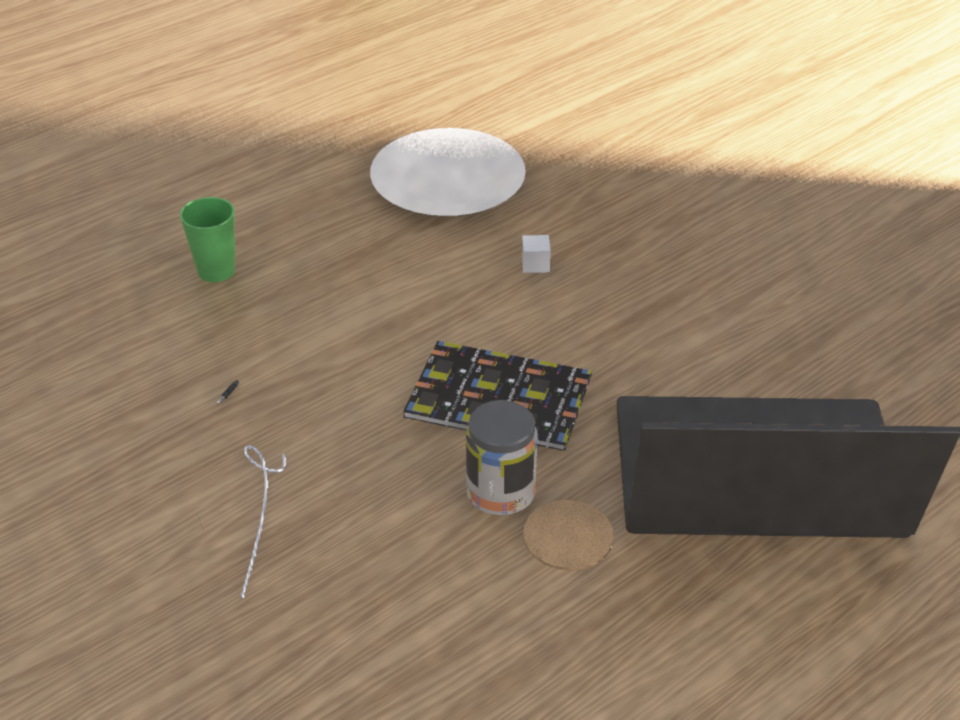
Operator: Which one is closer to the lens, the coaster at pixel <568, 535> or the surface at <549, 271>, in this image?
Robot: the coaster at pixel <568, 535>
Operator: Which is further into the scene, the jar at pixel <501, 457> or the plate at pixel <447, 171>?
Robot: the plate
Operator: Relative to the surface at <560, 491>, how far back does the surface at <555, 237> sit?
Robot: 0.36 m
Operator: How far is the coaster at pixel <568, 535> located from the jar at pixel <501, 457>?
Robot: 0.12 m
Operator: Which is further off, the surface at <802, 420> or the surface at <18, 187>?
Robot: the surface at <18, 187>
